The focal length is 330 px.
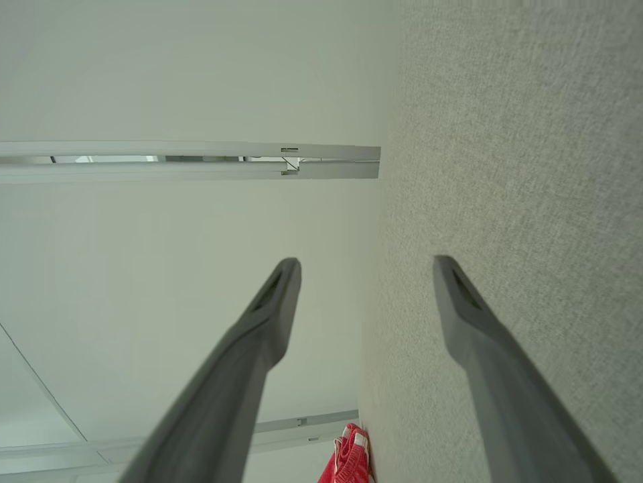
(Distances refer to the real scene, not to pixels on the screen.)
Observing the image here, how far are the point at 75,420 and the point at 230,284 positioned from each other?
2.649ft

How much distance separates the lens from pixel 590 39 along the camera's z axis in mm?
111

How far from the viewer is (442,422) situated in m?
0.24

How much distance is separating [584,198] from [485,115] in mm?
78

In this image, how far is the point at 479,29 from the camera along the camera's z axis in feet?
0.58

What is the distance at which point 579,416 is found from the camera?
128 millimetres

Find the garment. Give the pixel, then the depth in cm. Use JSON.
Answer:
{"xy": [348, 460], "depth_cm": 50.1}

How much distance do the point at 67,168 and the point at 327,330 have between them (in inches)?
29.95

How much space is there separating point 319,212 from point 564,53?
69.8cm

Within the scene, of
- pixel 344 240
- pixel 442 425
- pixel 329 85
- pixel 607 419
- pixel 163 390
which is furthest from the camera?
pixel 163 390

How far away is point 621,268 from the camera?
0.352ft

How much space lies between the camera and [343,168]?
29.76 inches

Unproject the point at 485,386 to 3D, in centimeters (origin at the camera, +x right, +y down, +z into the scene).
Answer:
(3.5, 3.1, 6.8)

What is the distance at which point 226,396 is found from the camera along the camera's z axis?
2.64 inches

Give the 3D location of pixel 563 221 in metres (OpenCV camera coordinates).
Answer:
(0.102, -0.009, 0.129)

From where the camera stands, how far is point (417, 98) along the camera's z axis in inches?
10.68

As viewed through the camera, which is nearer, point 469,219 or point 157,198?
point 469,219

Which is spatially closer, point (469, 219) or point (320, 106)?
point (469, 219)
